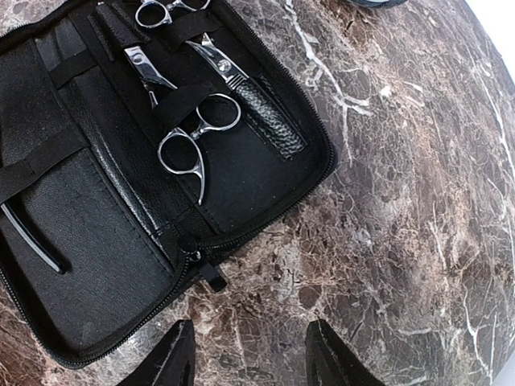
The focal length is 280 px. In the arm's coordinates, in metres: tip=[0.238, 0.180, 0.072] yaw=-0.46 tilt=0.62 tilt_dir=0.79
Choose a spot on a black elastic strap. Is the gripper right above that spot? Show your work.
Black elastic strap: at (20, 174)
Where the gripper would land: (227, 295)
Error right in the image ≈ -0.124 m
Error up in the image ≈ 0.066 m
Image right, in the arm's axes = (cos(yaw), sin(yaw)) = (cos(-0.46), sin(-0.46)) = (0.896, -0.444)
Image up, in the arm's axes = (-sin(yaw), cos(yaw)) = (0.444, 0.896)
Move = error right × image right + error up × image up = -0.124 × (0.896, -0.444) + 0.066 × (0.444, 0.896) = (-0.082, 0.114) m
Target = tip + move = (0.238, 0.180) + (-0.082, 0.114) = (0.156, 0.294) m
Distance to move = √((-0.082)² + 0.114²) = 0.140 m
Lined up (within 0.02 m)? 0.140 ≥ 0.02, so no
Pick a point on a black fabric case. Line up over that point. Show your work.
Black fabric case: at (106, 209)
Where the gripper would land: (227, 295)
Error right in the image ≈ -0.069 m
Error up in the image ≈ 0.049 m
Image right, in the arm's axes = (cos(yaw), sin(yaw)) = (cos(-0.46), sin(-0.46)) = (0.896, -0.444)
Image up, in the arm's axes = (-sin(yaw), cos(yaw)) = (0.444, 0.896)
Move = error right × image right + error up × image up = -0.069 × (0.896, -0.444) + 0.049 × (0.444, 0.896) = (-0.040, 0.075) m
Target = tip + move = (0.238, 0.180) + (-0.040, 0.075) = (0.198, 0.255) m
Distance to move = √((-0.040)² + 0.075²) = 0.085 m
Lined up before the move (within 0.02 m)? 0.085 ≥ 0.02, so no
